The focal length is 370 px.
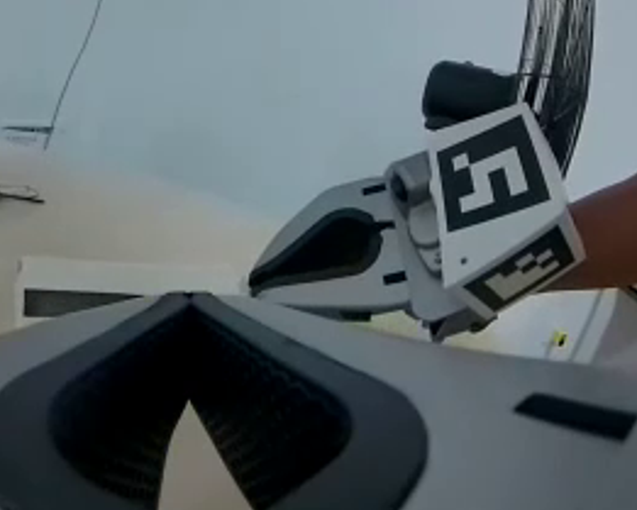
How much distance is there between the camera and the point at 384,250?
252mm

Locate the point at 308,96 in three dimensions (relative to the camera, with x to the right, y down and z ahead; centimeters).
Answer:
(-1.2, -53.5, 122.2)

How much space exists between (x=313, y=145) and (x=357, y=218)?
43.36 inches

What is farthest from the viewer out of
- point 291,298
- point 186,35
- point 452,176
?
point 186,35

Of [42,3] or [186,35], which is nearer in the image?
[42,3]

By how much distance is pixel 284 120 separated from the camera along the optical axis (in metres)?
1.250

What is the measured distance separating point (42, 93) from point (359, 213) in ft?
4.279

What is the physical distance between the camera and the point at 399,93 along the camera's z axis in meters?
1.259

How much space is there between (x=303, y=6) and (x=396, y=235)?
115.6 centimetres

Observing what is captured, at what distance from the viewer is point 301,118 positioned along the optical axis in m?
1.252

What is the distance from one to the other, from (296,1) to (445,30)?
21.48 inches

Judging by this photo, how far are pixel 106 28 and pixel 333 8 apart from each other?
849 mm

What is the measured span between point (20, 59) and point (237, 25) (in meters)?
0.768

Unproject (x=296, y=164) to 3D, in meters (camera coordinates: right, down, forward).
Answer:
(-0.070, -0.316, 1.327)

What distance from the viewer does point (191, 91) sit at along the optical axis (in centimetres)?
115.6

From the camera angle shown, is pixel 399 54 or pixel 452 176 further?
pixel 399 54

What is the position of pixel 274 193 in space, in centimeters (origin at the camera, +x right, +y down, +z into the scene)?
(-15.5, -21.7, 136.6)

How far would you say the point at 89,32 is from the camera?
3.254 ft

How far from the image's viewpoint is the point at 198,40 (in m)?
1.076

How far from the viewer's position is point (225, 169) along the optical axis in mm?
1302

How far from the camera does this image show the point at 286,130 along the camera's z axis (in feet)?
4.152

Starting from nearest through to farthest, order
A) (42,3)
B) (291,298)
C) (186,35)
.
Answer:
(291,298)
(42,3)
(186,35)
